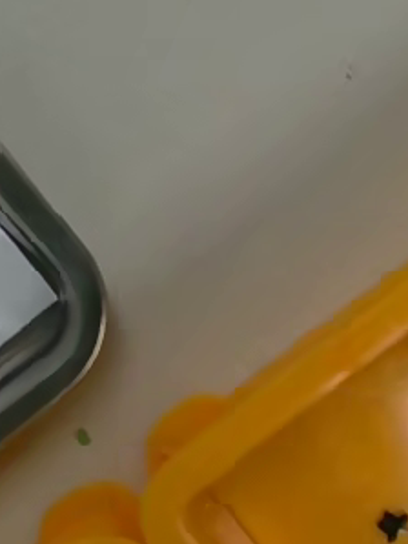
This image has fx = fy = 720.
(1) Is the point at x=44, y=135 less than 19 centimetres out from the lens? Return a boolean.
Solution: False
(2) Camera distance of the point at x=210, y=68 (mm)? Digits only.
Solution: 292
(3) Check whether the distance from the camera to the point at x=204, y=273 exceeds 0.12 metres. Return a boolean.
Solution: True
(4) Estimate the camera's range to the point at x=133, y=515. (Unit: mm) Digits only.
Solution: 290
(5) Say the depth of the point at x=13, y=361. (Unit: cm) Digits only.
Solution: 28.3
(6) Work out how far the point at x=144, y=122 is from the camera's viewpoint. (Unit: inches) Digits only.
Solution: 11.5
